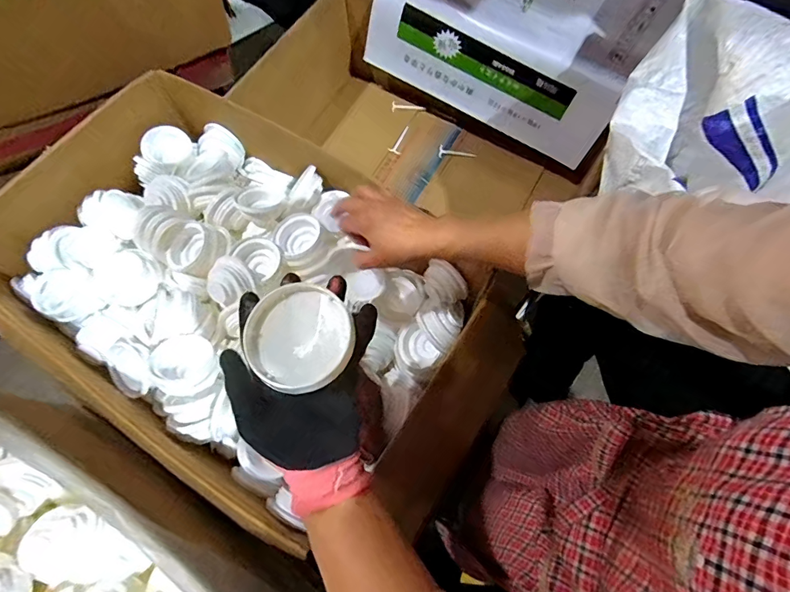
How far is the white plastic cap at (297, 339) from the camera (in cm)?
34.7
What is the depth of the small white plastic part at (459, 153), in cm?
104.7
